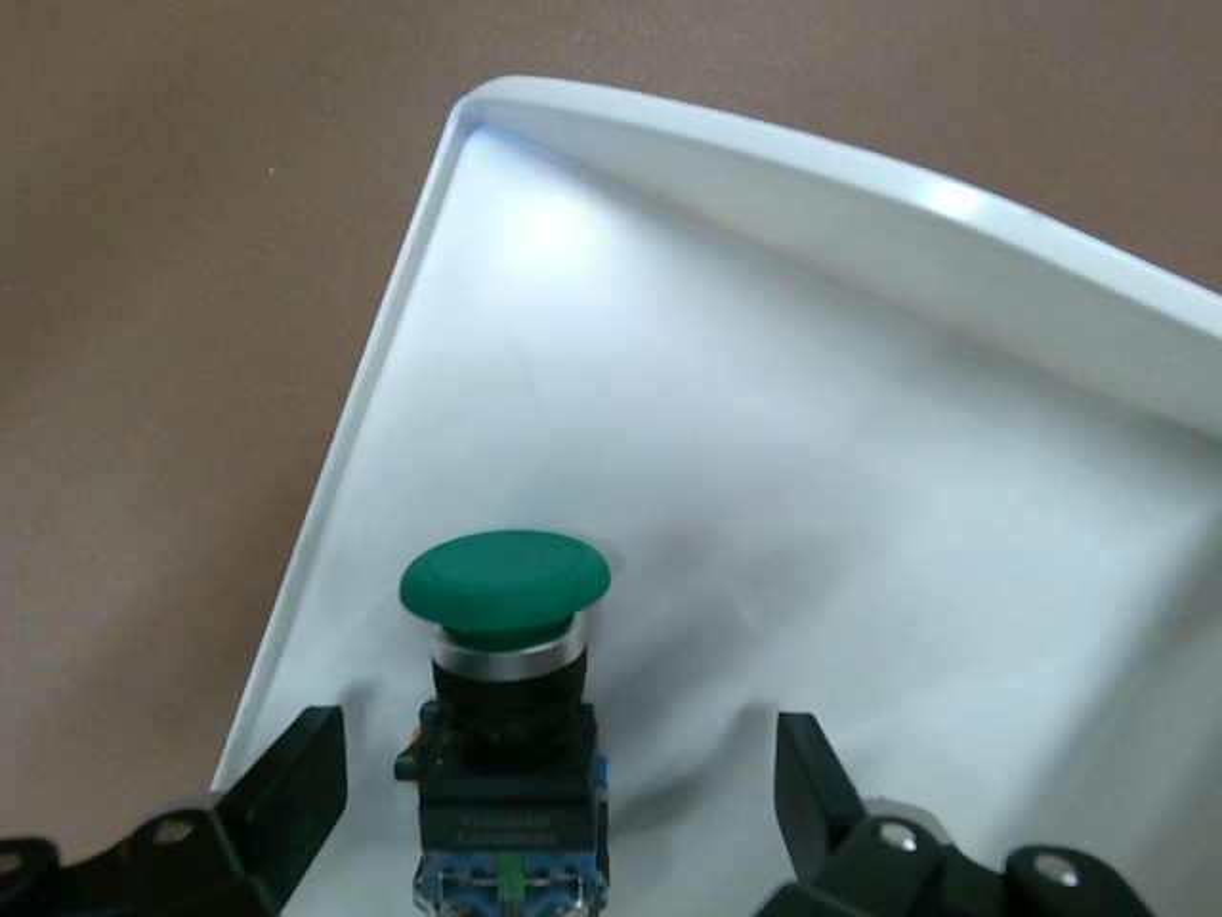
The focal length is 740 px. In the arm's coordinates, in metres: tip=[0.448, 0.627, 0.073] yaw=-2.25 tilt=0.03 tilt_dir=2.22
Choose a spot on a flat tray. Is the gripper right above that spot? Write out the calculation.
Flat tray: at (802, 440)
Spot straight below the gripper: (567, 730)
Error right in the image ≈ 0.058 m
Error up in the image ≈ 0.061 m
Image right, in the arm's axes = (cos(yaw), sin(yaw)) = (cos(-2.25), sin(-2.25)) = (-0.628, -0.778)
Image up, in the arm's axes = (-sin(yaw), cos(yaw)) = (0.778, -0.628)
Move = error right × image right + error up × image up = 0.058 × (-0.628, -0.778) + 0.061 × (0.778, -0.628) = (0.011, -0.083) m
Target = tip + move = (0.448, 0.627) + (0.011, -0.083) = (0.459, 0.544) m
Length of the move = √(0.011² + (-0.083)²) = 0.084 m
Lined up (within 0.02 m)? 0.084 ≥ 0.02, so no
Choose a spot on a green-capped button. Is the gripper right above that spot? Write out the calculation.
Green-capped button: at (508, 738)
Spot straight below the gripper: (567, 730)
Error right in the image ≈ -0.010 m
Error up in the image ≈ 0.006 m
Image right, in the arm's axes = (cos(yaw), sin(yaw)) = (cos(-2.25), sin(-2.25)) = (-0.628, -0.778)
Image up, in the arm's axes = (-sin(yaw), cos(yaw)) = (0.778, -0.628)
Move = error right × image right + error up × image up = -0.010 × (-0.628, -0.778) + 0.006 × (0.778, -0.628) = (0.011, 0.004) m
Target = tip + move = (0.448, 0.627) + (0.011, 0.004) = (0.459, 0.631) m
Length of the move = √(0.011² + 0.004²) = 0.012 m
Lined up (within 0.02 m)? 0.012 < 0.02, so yes
